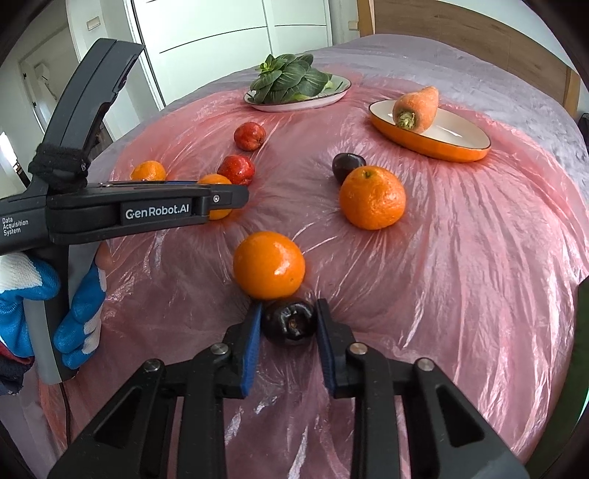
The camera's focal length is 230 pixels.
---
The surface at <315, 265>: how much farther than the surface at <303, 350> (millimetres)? 29 mm
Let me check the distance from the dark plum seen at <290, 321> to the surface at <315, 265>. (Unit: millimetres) 41 mm
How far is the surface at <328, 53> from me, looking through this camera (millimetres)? 611 mm
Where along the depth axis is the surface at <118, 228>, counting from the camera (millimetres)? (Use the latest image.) 73 mm
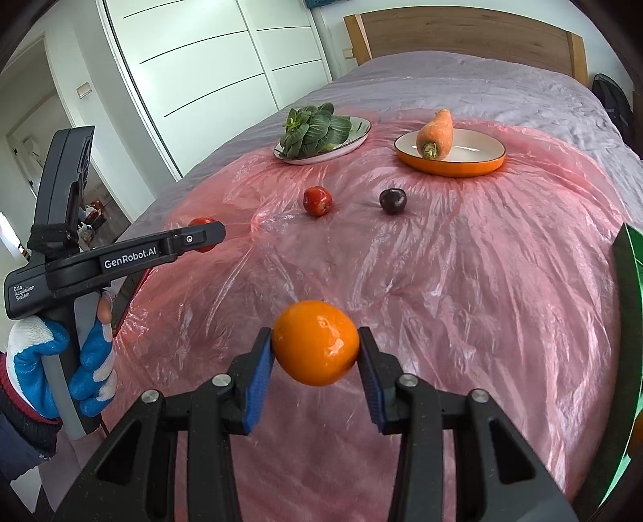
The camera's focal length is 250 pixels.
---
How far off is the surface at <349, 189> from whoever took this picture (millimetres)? 283 mm
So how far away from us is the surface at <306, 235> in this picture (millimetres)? 252 mm
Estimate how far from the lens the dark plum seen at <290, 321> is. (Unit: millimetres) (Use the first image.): 105 mm
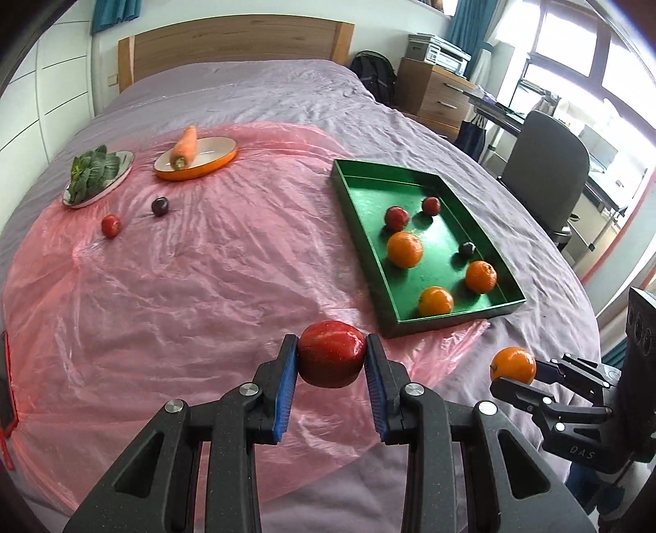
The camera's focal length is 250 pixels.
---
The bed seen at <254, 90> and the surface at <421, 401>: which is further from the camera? the bed seen at <254, 90>
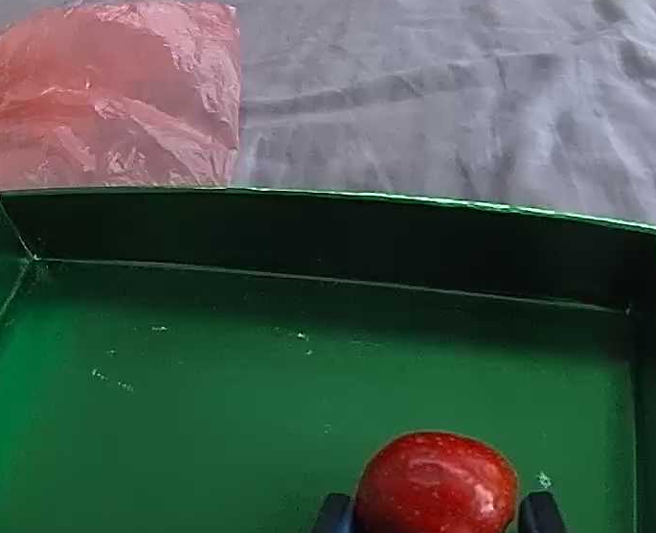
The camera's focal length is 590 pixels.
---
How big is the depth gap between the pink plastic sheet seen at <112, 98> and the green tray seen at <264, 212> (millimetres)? 91 mm
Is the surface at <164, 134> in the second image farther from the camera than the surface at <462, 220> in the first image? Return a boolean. true
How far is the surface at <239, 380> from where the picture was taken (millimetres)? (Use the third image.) 187 mm
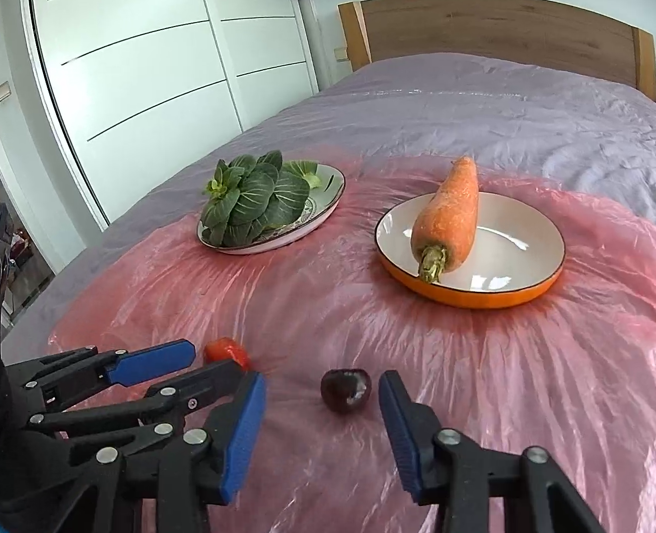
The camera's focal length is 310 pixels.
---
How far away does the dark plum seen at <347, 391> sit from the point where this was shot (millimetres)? 154 mm
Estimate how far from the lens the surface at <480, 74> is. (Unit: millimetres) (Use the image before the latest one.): 252 mm
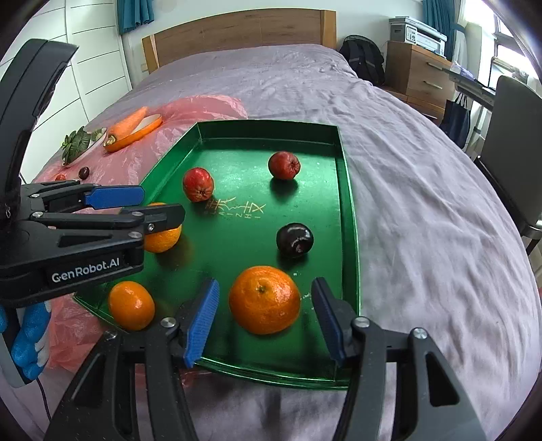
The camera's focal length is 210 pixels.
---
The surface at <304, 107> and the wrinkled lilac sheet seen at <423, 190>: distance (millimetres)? 312 mm
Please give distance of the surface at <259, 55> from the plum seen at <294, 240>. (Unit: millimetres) 1261 mm
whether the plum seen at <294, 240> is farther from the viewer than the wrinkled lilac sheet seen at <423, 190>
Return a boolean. false
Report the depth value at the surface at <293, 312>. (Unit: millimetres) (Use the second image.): 109 mm
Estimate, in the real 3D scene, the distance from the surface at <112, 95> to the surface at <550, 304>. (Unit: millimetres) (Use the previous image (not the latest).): 1153 mm
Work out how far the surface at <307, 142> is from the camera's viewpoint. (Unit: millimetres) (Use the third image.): 447 mm
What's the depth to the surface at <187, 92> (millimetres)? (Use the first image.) 784 mm
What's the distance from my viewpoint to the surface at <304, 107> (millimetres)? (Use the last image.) 393 mm
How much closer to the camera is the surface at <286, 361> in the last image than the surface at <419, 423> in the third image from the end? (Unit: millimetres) 27 mm
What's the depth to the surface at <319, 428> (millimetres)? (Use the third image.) 169 mm
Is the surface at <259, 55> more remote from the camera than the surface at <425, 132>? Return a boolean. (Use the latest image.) true
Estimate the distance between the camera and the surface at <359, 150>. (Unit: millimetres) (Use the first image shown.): 200 mm
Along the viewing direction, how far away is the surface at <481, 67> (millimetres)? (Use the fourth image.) 255 mm
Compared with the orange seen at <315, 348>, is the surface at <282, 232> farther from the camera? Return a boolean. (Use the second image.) true
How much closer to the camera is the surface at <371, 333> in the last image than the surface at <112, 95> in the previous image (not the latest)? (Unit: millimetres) 634 mm
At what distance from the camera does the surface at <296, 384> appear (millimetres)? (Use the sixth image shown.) 86 mm
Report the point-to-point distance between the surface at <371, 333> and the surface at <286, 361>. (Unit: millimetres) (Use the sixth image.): 74 mm
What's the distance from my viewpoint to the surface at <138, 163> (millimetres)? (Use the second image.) 1076 mm
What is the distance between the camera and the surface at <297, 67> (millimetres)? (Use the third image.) 992 mm
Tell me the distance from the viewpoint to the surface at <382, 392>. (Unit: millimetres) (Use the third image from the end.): 152 mm
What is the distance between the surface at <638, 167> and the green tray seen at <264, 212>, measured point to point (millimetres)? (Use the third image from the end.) 134 mm
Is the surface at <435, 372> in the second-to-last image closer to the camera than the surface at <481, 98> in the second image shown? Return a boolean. true
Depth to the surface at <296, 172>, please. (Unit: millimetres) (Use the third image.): 373 mm
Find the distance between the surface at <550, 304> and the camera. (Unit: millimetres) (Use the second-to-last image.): 180 mm
